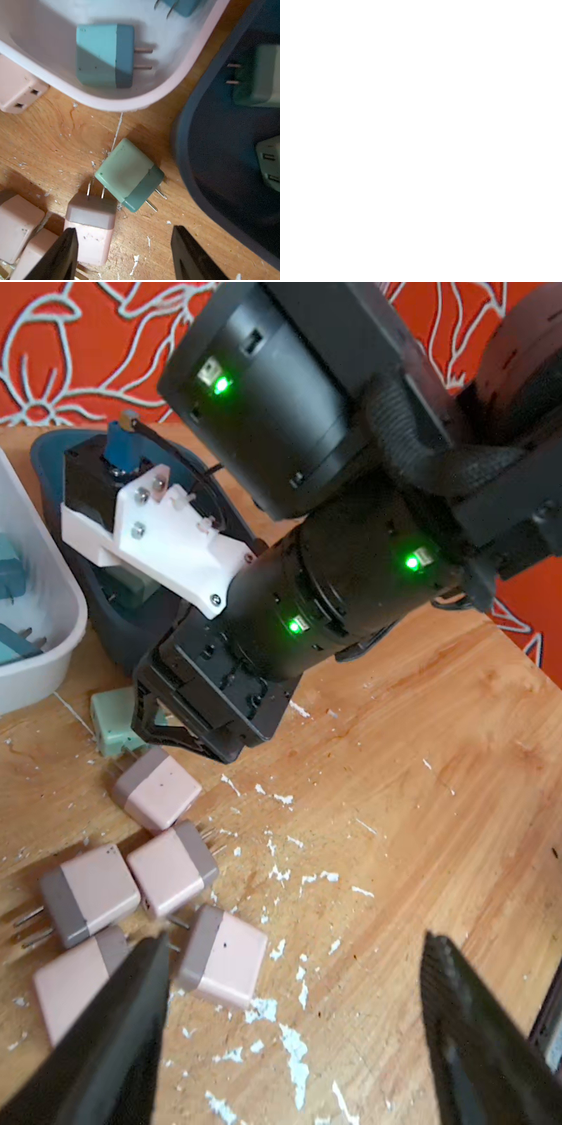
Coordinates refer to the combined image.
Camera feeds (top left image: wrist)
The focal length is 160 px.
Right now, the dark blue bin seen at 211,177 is 104 mm from the gripper tips.
